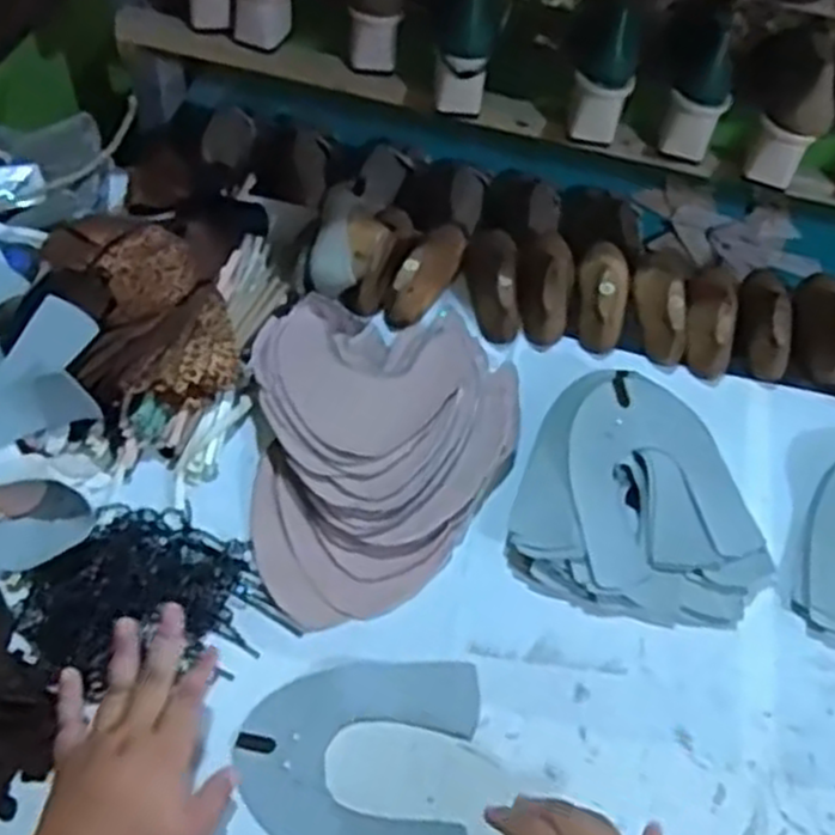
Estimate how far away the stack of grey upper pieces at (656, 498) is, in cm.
77.2
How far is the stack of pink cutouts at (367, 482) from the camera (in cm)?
79.0
